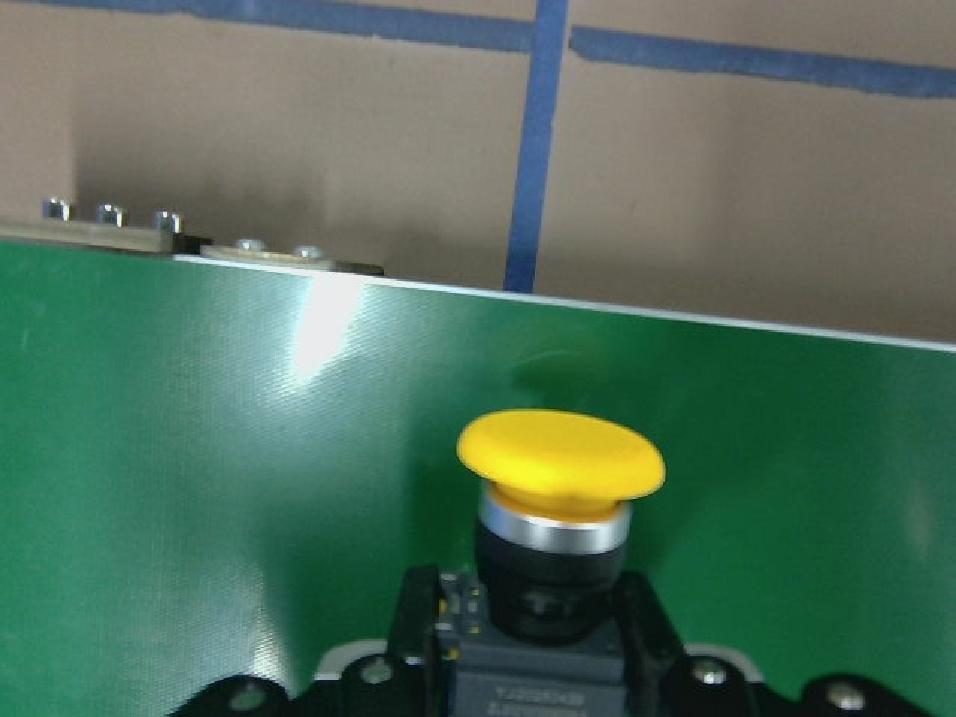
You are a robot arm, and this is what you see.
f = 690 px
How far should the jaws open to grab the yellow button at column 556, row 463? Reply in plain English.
About 4.2cm, judging by the image.
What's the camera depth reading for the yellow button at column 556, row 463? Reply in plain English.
Maybe 13.4cm.
